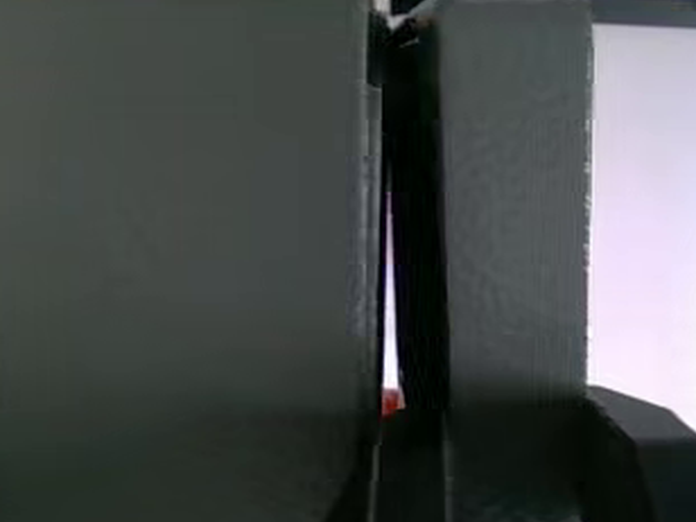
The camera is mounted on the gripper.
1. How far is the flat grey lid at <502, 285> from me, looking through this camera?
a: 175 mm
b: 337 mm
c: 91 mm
c
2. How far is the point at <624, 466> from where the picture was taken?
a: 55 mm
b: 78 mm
b
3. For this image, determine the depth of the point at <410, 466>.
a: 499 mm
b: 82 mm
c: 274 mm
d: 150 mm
b
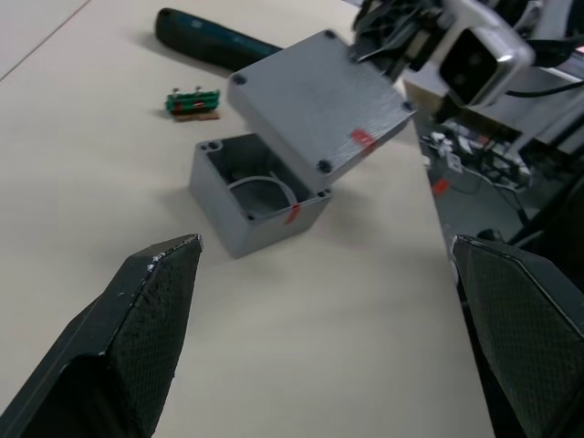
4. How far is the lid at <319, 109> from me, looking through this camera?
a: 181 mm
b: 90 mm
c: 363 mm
a
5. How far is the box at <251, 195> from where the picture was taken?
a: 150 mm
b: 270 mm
b
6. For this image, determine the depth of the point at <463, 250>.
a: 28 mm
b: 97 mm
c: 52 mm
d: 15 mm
b
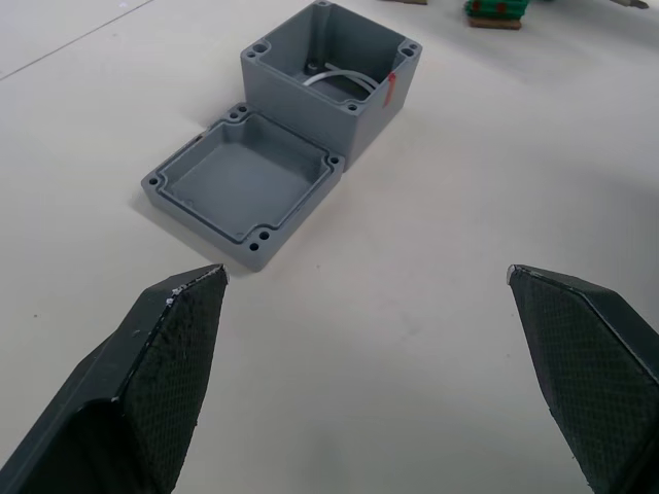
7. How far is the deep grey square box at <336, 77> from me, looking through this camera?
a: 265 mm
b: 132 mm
a
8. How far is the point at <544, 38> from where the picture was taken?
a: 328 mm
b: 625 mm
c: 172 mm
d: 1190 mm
a
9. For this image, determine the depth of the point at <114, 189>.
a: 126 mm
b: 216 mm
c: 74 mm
b
